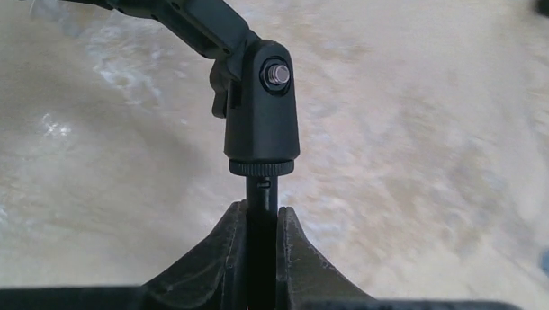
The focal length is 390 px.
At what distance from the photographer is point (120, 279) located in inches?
8.04

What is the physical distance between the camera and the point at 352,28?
0.247m

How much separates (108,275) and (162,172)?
0.194ft

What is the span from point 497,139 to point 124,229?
0.288 meters

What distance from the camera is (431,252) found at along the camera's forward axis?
11.55 inches

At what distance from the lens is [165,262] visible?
8.38 inches

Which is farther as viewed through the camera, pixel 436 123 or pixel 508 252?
pixel 508 252

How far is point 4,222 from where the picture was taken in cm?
18.1

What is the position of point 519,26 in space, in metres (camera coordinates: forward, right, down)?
(0.313, 0.204, -0.107)

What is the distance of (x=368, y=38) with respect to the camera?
0.253m

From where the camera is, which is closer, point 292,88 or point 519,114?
point 292,88

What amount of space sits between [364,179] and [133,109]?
152 mm

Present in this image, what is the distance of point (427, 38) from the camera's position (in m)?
0.274

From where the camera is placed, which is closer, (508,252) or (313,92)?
(313,92)

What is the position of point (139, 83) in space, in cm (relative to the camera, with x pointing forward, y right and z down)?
(19.9, -6.9, -3.7)

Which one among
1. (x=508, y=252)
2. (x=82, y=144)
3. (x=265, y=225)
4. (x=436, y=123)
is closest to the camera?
(x=265, y=225)

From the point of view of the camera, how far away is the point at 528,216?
0.339 metres

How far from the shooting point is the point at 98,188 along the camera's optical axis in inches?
7.71

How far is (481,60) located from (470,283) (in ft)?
0.594

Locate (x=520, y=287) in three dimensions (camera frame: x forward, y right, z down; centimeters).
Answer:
(34.2, 22.2, 11.9)

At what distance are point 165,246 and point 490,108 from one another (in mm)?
267

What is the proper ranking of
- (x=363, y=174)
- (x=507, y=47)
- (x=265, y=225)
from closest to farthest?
(x=265, y=225)
(x=363, y=174)
(x=507, y=47)

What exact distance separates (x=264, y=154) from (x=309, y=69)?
135 mm
